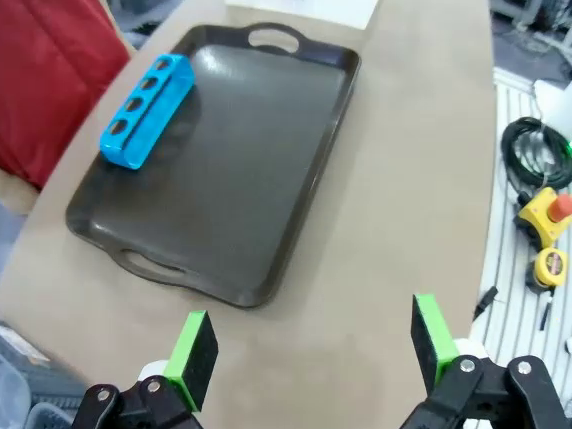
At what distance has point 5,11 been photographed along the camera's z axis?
351 mm

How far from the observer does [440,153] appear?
0.447 m

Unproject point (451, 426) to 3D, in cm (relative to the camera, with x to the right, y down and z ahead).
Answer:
(3.9, 5.0, 6.9)

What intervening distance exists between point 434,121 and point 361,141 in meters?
0.115

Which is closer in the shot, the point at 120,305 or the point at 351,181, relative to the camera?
the point at 120,305

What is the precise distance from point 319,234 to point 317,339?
118 millimetres

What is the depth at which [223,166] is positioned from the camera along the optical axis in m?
0.448

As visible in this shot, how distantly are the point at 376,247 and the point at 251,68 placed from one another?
32.3 cm

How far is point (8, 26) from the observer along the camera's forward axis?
14.47 inches

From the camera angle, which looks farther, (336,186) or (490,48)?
(490,48)

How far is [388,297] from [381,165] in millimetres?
165

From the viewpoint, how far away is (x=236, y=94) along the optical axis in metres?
0.497

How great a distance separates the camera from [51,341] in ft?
1.206

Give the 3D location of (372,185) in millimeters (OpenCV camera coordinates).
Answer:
(105, -35, 432)

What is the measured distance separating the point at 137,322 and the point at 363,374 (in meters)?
0.254

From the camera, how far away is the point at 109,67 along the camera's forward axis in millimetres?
572

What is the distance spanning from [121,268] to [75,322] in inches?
3.64

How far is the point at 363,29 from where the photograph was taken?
1.809ft

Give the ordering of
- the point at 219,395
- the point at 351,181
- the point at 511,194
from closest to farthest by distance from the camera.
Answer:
the point at 219,395 < the point at 351,181 < the point at 511,194

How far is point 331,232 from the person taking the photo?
41.0 cm

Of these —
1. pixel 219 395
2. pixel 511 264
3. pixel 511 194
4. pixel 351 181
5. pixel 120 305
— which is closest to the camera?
pixel 219 395

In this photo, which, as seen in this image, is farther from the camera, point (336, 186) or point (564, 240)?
point (564, 240)

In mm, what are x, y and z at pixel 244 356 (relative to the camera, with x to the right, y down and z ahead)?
(-43, 149, 359)
